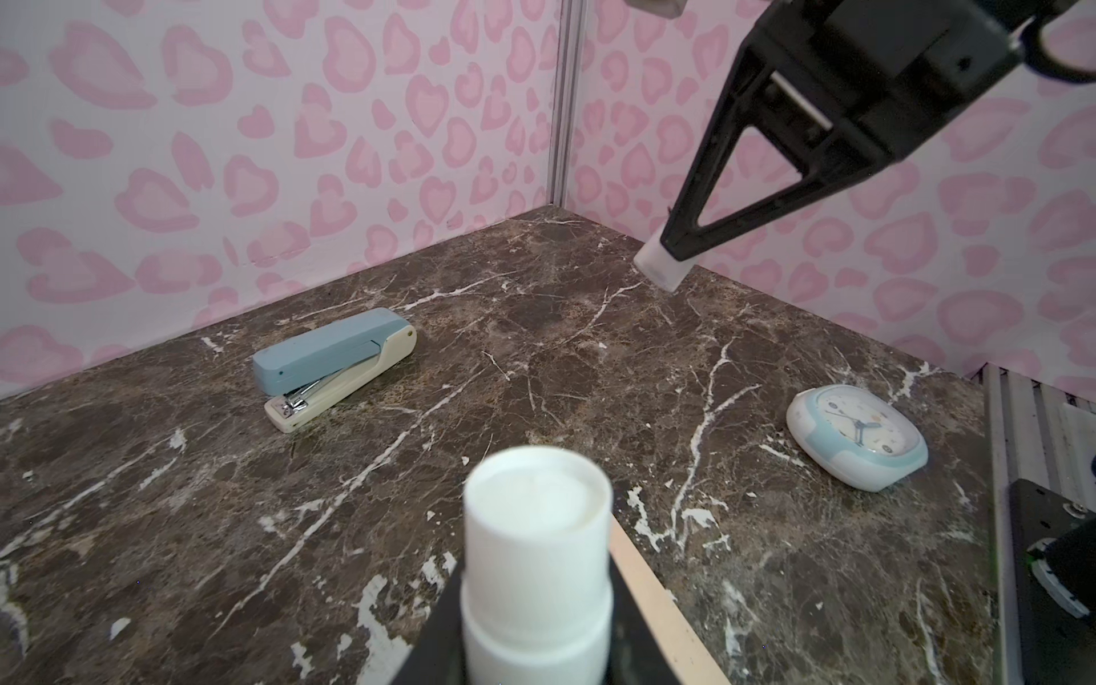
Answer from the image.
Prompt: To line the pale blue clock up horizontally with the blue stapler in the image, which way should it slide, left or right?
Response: left

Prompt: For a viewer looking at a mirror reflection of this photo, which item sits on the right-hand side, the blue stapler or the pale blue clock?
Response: the blue stapler

